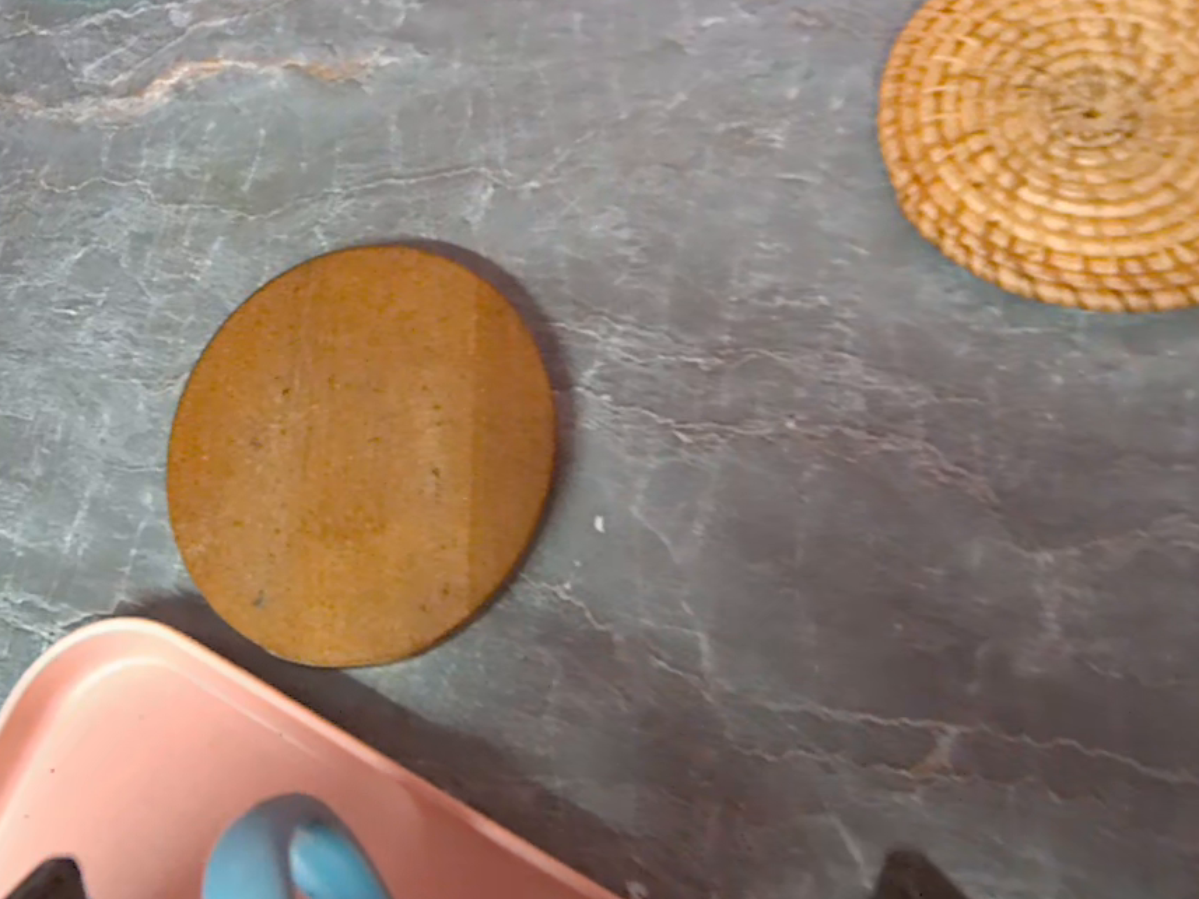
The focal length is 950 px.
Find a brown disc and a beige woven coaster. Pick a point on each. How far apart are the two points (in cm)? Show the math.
Brown disc: at (363, 424), depth ~ 25.4 cm
Beige woven coaster: at (1110, 98), depth ~ 24.6 cm
Difference in the image plane ~ 21.1 cm
Depth difference = 25.4 - 24.6 = 0.8 cm
Straight-line distance = sqrt(difference in the image plane**2 + depth difference**2) = sqrt(21.1**2 + 0.8**2) = 21.1 cm
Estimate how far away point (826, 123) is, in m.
0.27
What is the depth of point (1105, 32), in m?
0.25
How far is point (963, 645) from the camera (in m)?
0.22
